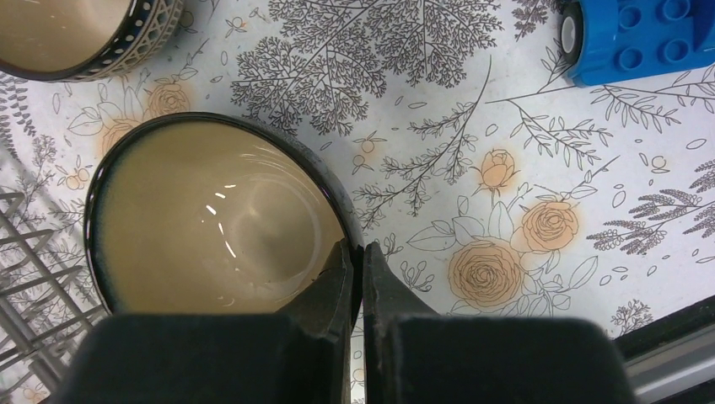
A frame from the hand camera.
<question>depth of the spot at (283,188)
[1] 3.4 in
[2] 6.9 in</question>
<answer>2</answer>
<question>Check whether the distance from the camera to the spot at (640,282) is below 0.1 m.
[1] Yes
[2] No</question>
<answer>2</answer>
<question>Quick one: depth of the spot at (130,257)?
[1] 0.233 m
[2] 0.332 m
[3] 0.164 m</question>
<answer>3</answer>
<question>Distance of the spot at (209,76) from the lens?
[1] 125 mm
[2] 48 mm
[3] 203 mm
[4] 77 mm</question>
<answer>3</answer>
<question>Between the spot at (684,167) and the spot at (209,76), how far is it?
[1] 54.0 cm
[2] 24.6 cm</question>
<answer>2</answer>
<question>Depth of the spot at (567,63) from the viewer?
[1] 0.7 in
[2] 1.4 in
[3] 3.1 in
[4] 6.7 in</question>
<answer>4</answer>
